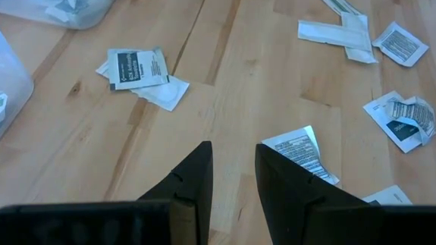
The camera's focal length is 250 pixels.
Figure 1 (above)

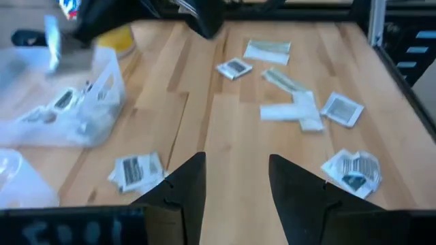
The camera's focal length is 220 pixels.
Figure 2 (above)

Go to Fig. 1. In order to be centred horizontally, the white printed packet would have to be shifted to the left.
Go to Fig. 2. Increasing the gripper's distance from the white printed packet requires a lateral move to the left.
